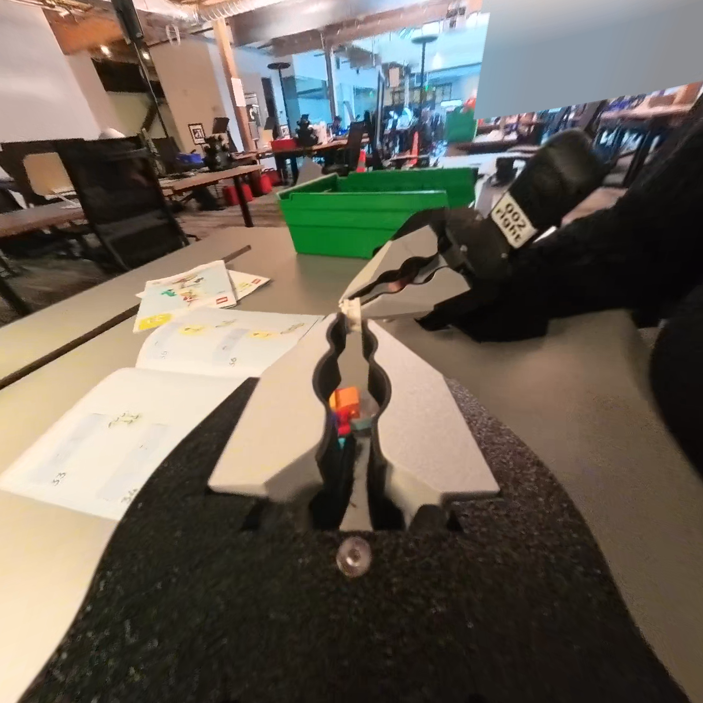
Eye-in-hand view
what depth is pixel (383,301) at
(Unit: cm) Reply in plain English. Roughly 21 centimeters.
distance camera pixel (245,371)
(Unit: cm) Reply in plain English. About 28 centimeters.
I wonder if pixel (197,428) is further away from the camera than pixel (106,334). No
